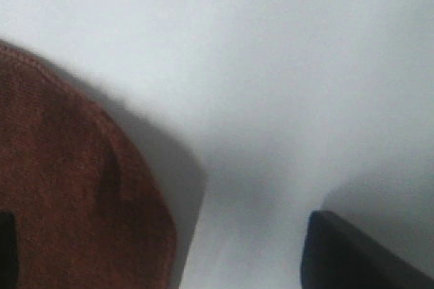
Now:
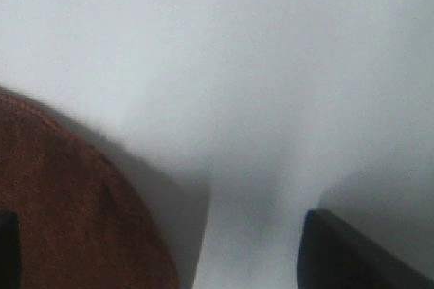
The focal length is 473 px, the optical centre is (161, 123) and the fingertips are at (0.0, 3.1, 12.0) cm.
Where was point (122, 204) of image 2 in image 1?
[122, 160]
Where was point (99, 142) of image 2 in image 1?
[100, 98]
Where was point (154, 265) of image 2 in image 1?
[152, 222]
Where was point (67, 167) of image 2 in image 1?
[67, 123]
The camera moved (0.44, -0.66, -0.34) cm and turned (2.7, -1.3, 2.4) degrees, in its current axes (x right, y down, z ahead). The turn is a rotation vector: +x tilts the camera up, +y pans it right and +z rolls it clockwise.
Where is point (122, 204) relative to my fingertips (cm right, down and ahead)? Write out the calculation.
Match in image 1: (122, 160)
Lens distortion: small
Without the rotation = (122, 160) rotated by (-2.7, 1.3, -2.4) degrees = (135, 184)
Disparity in y = 184 − 204 = -20 px
Pixels from centre = 184 − 123 = 61 px
Depth = (focal length × move down − pixels from centre × move ahead) ÷ disparity = (473 × (-0.66) − 61 × (-0.34)) ÷ (-20) = (-312.18 − (-20.74)) ÷ (-20) = -291.44 ÷ (-20) = 14.6 cm
Right of the camera = (x − centre x) × depth ÷ focal length = (122 − 161) × 14.6 ÷ 473 = -1.2 cm
Down from the camera = (y − centre y) × depth ÷ focal length = (204 − 123) × 14.6 ÷ 473 = 2.5 cm
Offset = (right, down, depth) − fingertips = (-1.2, 2.5, 14.6) − (0.0, 3.1, 12.0) = (-1.2, -0.6, 2.6) cm
Would closing now pinch that exact spot? no
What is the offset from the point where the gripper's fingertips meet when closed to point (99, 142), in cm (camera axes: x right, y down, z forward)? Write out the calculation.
Match in image 1: (100, 98)
Lens distortion: small
Without the rotation = (100, 98) rotated by (-2.7, 1.3, -2.4) degrees = (110, 123)
Disparity in y = 123 − 142 = -19 px
Pixels from centre = 123 − 123 = 0 px
Depth = (focal length × move down − pixels from centre × move ahead) ÷ disparity = (473 × (-0.66) − 0 × (-0.34)) ÷ (-19) = (-312.18 − 0) ÷ (-19) = -312.18 ÷ (-19) = 16.4 cm
Right of the camera = (x − centre x) × depth ÷ focal length = (99 − 161) × 16.4 ÷ 473 = -2.1 cm
Down from the camera = (y − centre y) × depth ÷ focal length = (142 − 123) × 16.4 ÷ 473 = 0.7 cm
Offset = (right, down, depth) − fingertips = (-2.1, 0.7, 16.4) − (0.0, 3.1, 12.0) = (-2.1, -2.4, 4.4) cm
Would closing now pinch that exact spot? no
